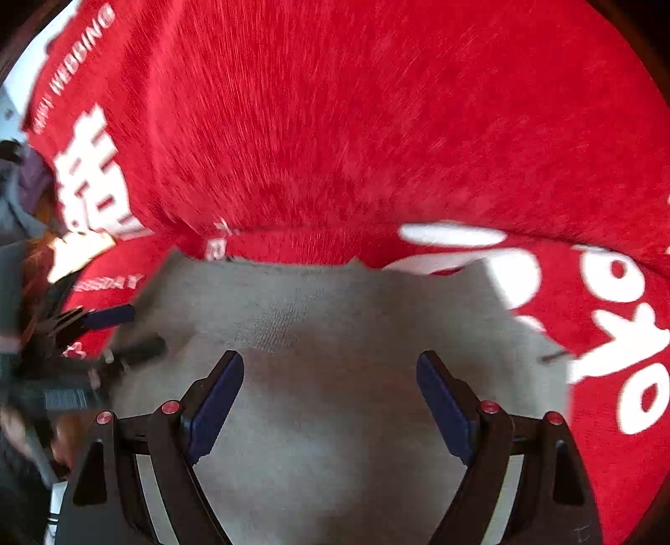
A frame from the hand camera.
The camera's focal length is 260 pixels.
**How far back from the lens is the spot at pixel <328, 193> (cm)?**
20.8 centimetres from the camera.

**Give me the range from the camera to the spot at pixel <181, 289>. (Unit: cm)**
About 26.4 centimetres from the camera.

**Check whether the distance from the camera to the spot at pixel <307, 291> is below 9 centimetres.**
No

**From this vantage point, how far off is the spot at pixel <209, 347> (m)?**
It's 0.212 metres away.

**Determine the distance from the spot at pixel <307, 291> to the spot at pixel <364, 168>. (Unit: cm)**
11.0 centimetres

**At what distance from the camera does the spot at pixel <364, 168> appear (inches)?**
Maybe 7.0 inches.

